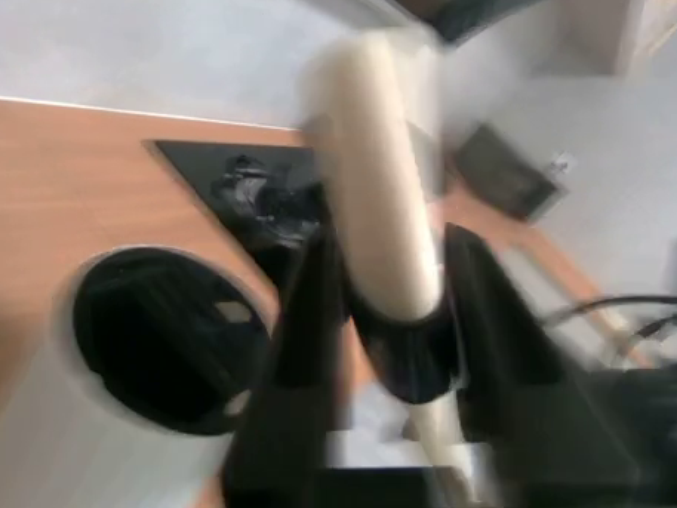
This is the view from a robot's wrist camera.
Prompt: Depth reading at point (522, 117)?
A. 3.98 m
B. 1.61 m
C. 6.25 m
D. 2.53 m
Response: B

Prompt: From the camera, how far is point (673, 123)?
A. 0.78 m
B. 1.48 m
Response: B

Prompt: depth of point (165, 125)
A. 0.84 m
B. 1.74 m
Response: A

